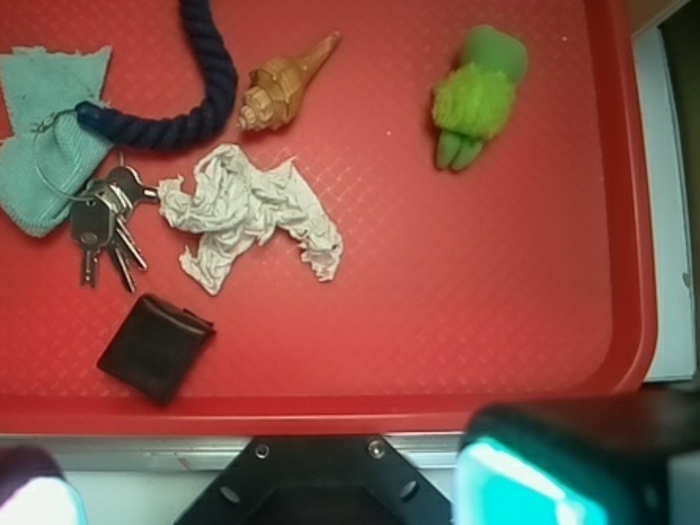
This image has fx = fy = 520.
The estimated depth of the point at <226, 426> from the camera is 25 centimetres.
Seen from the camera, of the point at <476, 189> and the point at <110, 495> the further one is the point at <476, 189>.
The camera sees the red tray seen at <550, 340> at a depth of 30 centimetres.
